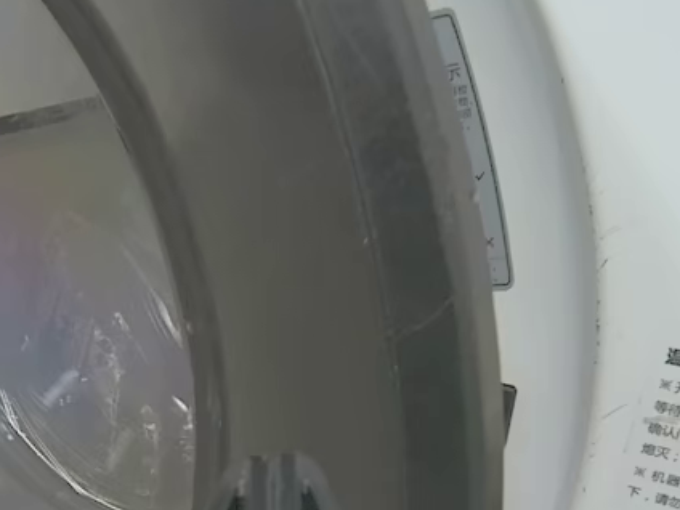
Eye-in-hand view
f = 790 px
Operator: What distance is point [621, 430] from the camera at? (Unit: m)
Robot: 0.227 m
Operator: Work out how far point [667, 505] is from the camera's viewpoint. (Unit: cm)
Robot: 22.4 cm
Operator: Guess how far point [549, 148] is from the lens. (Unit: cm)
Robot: 23.8 cm
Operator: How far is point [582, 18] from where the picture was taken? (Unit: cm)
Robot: 21.8 cm
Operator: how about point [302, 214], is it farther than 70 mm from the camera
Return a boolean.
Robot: True
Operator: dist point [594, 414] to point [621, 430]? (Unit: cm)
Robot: 0.9 cm
